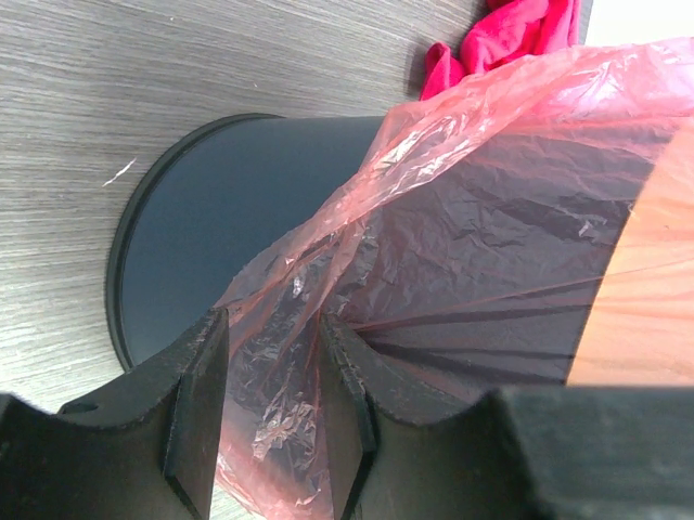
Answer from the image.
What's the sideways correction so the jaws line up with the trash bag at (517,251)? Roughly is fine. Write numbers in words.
Right by six centimetres
